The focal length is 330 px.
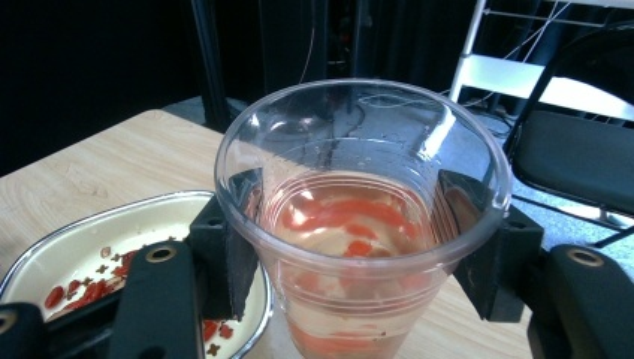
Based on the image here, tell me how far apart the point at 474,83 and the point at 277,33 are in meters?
0.967

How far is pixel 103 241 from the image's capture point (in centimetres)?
22.9

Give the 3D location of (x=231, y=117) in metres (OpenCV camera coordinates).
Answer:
(-0.424, -0.306, 1.613)

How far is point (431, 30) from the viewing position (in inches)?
71.49

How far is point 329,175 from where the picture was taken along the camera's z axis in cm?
13.8

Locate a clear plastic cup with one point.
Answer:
(359, 217)

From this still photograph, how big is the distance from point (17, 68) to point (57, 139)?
26.7 centimetres

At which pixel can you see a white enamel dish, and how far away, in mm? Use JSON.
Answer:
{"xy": [66, 244], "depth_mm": 214}

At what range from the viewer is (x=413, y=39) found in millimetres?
1889

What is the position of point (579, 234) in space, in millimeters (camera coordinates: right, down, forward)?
(943, 197, 1156)

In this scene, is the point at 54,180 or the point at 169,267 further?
the point at 54,180

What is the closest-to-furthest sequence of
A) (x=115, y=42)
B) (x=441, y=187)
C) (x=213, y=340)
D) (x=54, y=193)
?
1. (x=441, y=187)
2. (x=213, y=340)
3. (x=54, y=193)
4. (x=115, y=42)

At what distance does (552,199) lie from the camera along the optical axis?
4.201ft

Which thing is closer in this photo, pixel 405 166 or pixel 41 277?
pixel 405 166

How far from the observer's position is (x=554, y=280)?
0.063m

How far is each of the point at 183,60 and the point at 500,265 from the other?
1.624m

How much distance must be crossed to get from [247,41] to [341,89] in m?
1.458

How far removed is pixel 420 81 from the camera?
6.589ft

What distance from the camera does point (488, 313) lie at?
77 mm
